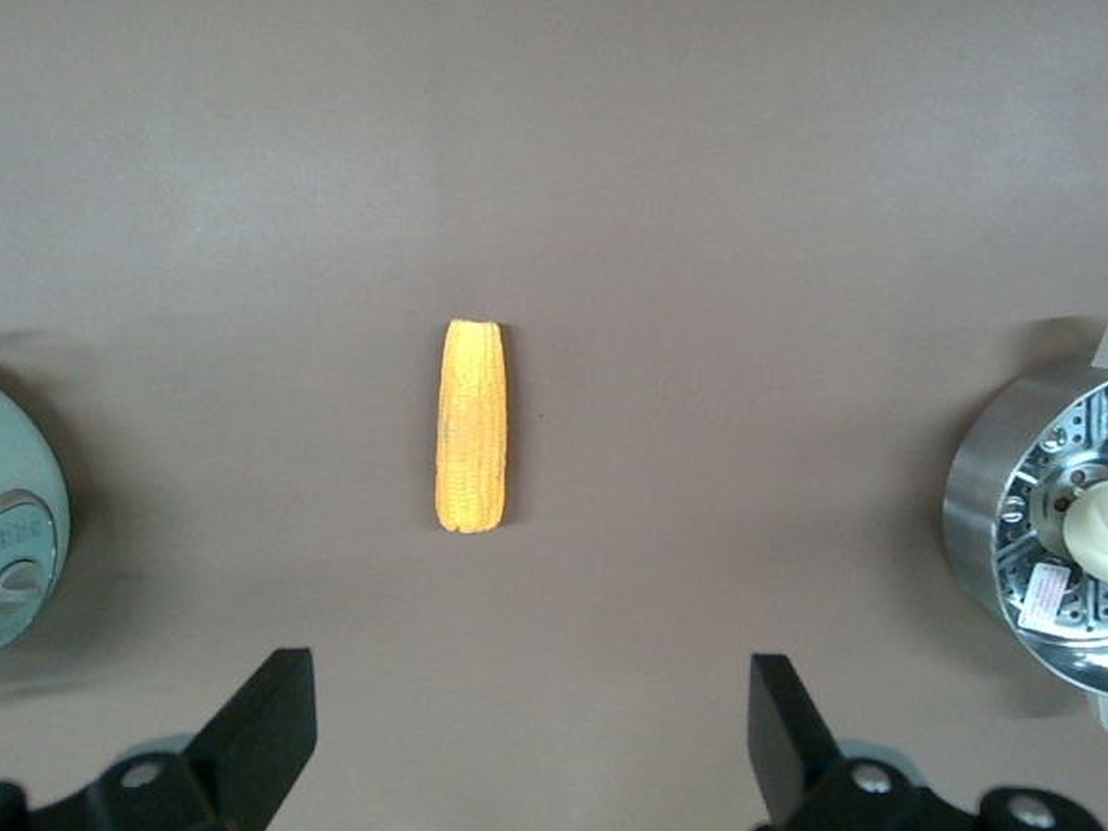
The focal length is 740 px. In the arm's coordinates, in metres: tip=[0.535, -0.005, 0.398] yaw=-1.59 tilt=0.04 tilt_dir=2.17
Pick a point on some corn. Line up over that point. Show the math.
Corn: at (470, 461)
Where the gripper would land: (585, 407)
Gap right in the picture ≈ -0.079 m
Gap up in the picture ≈ -0.031 m
Picture right, in the arm's axes = (cos(yaw), sin(yaw)) = (cos(-1.59), sin(-1.59)) = (-0.019, -1.000)
Picture up, in the arm's axes = (-sin(yaw), cos(yaw)) = (1.000, -0.019)
Move = gap right × picture right + gap up × picture up = -0.079 × (-0.019, -1.000) + (-0.031) × (1.000, -0.019) = (-0.029, 0.080) m
Goal = tip + move = (0.535, -0.005) + (-0.029, 0.080) = (0.506, 0.075) m
Length of the move = √((-0.029)² + 0.080²) = 0.085 m
Already lined up (within 0.02 m)? 0.085 ≥ 0.02, so no
